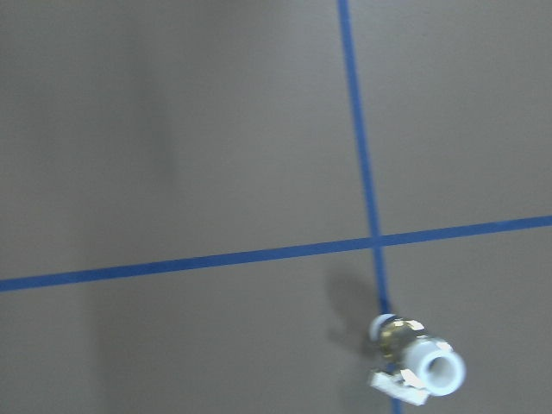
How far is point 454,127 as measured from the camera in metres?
0.378

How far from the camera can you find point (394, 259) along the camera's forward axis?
0.375m

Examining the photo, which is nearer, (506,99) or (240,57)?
(240,57)

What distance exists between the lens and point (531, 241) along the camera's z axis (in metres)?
0.387

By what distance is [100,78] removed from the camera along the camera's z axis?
13.67 inches

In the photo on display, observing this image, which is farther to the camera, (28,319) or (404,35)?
(404,35)

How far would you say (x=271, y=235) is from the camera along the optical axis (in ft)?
1.194

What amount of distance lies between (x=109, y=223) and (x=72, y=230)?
1.25 inches

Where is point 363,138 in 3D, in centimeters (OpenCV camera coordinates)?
(8.1, -6.5, 37.0)

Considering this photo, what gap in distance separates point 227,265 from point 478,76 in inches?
11.62

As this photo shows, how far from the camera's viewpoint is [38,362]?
0.347 m

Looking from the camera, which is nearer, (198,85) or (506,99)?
(198,85)

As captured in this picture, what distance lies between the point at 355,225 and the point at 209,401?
208mm

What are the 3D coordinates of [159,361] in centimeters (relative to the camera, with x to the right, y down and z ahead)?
(-10.3, 13.7, 35.7)

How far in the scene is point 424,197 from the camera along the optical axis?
37.7cm

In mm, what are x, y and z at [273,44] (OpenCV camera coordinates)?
(-2, -148, 361)

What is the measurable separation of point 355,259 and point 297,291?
6.2 cm

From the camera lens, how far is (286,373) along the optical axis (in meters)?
0.367

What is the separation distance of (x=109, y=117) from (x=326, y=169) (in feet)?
0.645

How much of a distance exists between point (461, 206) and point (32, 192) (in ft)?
1.274

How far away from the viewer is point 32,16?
341 mm
